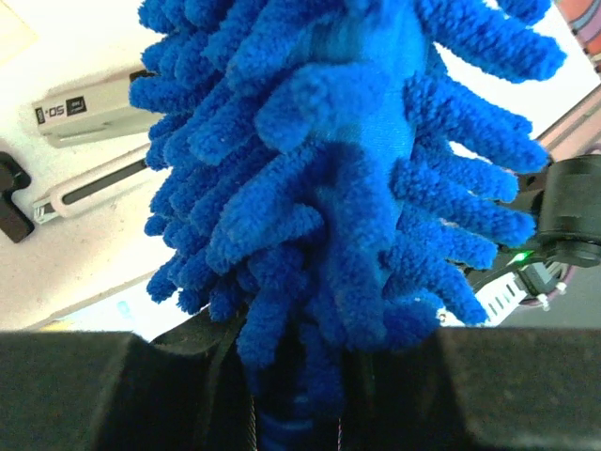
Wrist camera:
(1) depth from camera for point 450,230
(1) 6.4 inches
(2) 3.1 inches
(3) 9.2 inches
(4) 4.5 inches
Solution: 2
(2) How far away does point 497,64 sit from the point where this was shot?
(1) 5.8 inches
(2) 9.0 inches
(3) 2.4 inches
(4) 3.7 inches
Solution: 3
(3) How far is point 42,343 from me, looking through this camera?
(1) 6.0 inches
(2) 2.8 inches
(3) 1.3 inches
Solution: 3
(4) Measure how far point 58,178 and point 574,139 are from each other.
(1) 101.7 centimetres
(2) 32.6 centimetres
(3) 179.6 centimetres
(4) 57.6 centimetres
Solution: 4
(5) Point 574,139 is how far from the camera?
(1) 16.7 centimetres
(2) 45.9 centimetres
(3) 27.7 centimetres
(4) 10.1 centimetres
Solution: 2
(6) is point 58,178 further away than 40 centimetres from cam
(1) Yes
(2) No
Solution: 2
